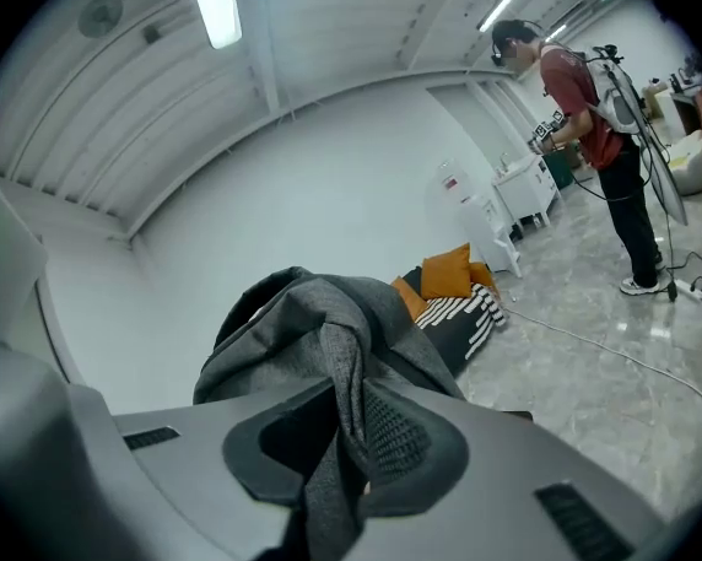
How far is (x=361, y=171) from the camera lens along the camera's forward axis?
7.131ft

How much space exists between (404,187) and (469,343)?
1.971 meters

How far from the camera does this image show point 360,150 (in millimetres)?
2187

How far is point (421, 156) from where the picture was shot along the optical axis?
7.618 ft

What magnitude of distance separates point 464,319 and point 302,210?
200.0 centimetres

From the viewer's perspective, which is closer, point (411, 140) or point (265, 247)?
point (265, 247)

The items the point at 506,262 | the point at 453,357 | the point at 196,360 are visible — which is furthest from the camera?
the point at 506,262

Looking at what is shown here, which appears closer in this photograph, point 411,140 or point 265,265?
point 265,265

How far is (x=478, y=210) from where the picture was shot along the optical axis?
2.017m

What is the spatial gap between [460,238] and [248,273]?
2.737m

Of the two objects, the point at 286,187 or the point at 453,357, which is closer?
the point at 453,357

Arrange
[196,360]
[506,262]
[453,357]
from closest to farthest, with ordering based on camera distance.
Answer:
[453,357] < [196,360] < [506,262]

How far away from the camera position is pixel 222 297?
6.068 feet

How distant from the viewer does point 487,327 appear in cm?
145.1

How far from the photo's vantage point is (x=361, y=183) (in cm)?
216.4

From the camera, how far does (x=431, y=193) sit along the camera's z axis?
2.307m

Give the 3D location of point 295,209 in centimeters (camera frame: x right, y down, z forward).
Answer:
(-64.2, -82.8, 203.1)

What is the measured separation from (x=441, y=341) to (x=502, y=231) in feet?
6.029

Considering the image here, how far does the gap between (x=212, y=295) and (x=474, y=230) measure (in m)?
3.379

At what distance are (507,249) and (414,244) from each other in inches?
43.84

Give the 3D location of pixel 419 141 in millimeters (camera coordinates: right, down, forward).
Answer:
(1020, -2070, 2336)

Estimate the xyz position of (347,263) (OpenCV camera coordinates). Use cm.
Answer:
(-3.4, -19.4, 209.3)

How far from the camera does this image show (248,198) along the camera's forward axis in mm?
1949
